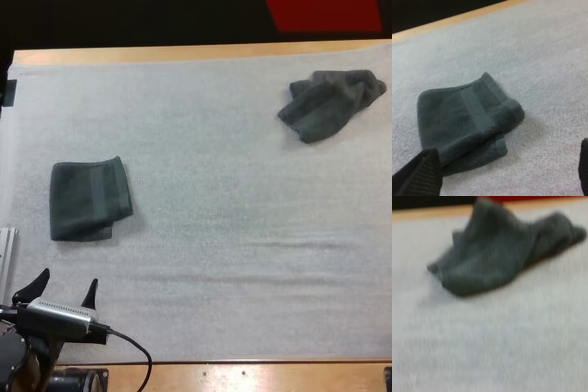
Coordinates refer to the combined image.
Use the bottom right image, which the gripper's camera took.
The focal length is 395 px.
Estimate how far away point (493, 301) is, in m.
0.518
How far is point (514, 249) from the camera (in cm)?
52.9
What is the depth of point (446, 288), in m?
0.527
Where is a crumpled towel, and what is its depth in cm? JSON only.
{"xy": [501, 248], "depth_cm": 53.0}
